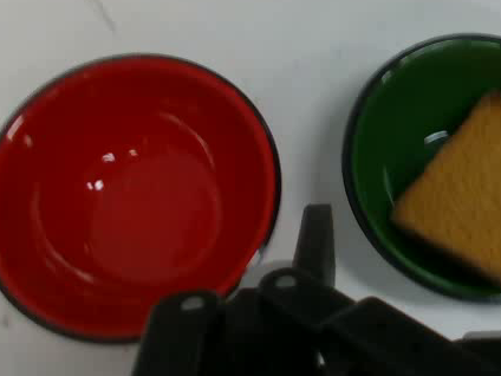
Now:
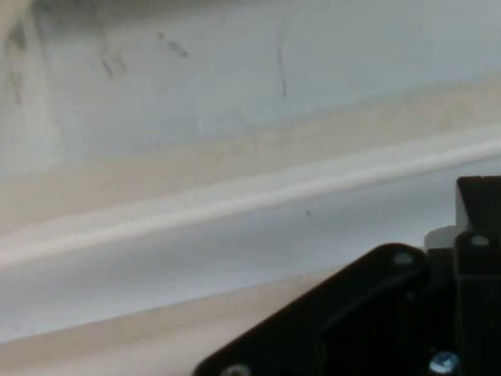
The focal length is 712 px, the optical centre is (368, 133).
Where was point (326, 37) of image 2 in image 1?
out of view
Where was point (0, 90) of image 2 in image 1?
out of view
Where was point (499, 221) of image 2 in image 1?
on the gripper
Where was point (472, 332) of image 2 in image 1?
on the gripper
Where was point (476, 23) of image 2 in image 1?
out of view
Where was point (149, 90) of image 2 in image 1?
out of view
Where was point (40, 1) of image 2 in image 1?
out of view
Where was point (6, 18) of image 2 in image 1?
out of view
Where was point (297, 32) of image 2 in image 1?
out of view
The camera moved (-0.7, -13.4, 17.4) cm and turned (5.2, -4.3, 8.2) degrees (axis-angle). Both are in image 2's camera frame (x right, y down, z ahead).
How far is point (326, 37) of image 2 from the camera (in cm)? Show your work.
In image 1: out of view, so can't triangulate
Depth by eye: about 42.9 cm
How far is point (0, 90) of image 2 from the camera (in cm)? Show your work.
In image 1: out of view, so can't triangulate
Depth by eye: about 41.9 cm
